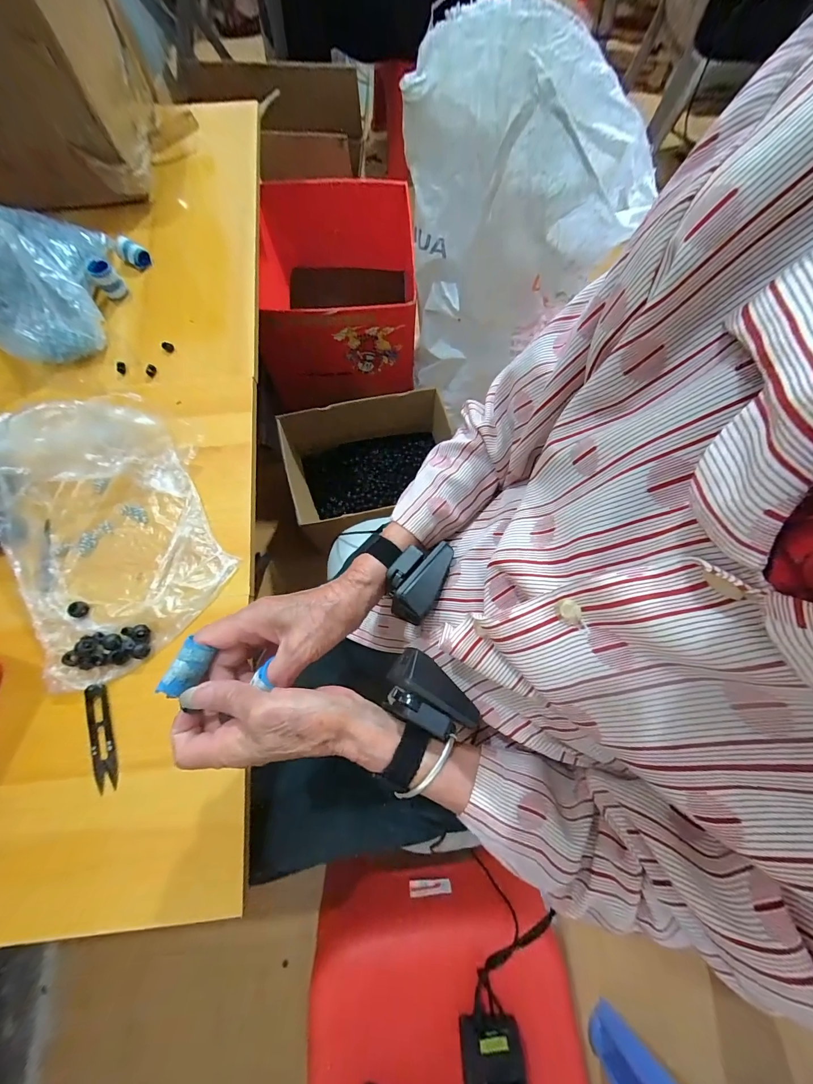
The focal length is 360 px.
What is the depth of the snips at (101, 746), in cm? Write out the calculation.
Edges: (90, 686), (102, 795)
Physical span ~ 11.2 cm
Span in the image = sqrt((102 - 90)**2 + (795 - 686)**2) = 110 px
Depth = focal length * physical span / span in the image = 360 * 11.2 / 110 = 36.7 cm
